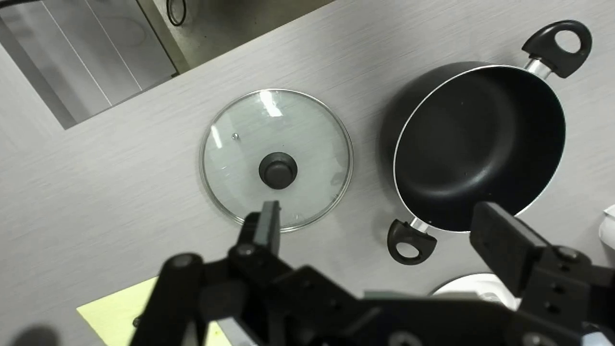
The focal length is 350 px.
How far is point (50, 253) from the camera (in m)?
0.619
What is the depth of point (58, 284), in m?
0.645
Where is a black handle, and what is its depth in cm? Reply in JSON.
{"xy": [545, 46], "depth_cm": 45.4}
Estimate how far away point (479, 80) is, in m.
0.542
